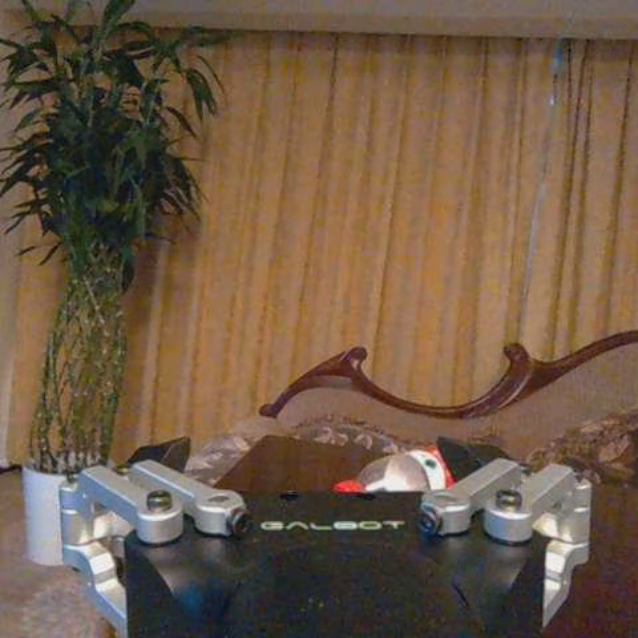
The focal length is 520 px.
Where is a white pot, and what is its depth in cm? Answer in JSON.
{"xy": [40, 485], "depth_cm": 185.0}
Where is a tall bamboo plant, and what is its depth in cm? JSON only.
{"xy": [103, 87], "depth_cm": 207.8}
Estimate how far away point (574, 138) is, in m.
2.324
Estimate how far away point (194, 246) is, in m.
2.577
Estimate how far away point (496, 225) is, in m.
2.343
